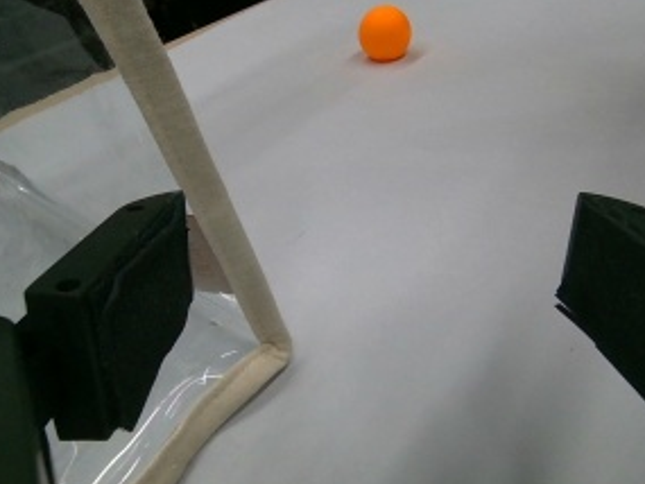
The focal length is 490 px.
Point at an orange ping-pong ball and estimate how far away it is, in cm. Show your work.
Position in the image: (385, 23)
Endpoints: (384, 5), (384, 62)
Size in the image = 62 - 5 = 57 px
Actual size ≈ 4.0 cm
Distance from the camera = focal length * actual size / size in the image = 490 * 4.0 / 57 = 34.4 cm
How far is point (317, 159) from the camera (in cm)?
27.8
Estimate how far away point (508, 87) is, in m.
0.321
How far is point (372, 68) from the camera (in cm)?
37.1
